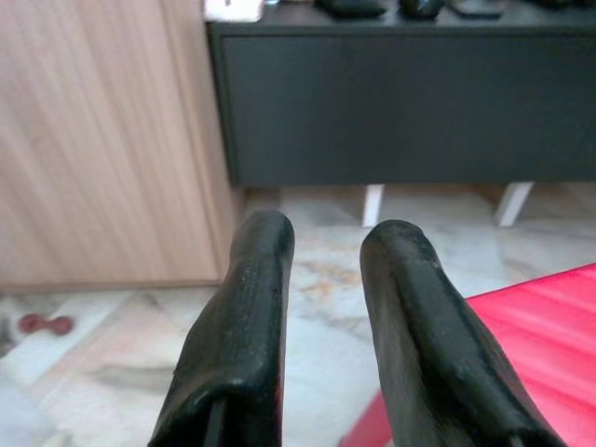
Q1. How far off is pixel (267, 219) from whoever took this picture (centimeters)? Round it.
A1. ~10 cm.

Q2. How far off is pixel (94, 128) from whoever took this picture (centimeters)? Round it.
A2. ~57 cm.

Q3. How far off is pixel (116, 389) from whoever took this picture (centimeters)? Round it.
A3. ~72 cm.

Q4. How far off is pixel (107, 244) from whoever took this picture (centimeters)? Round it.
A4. ~73 cm.

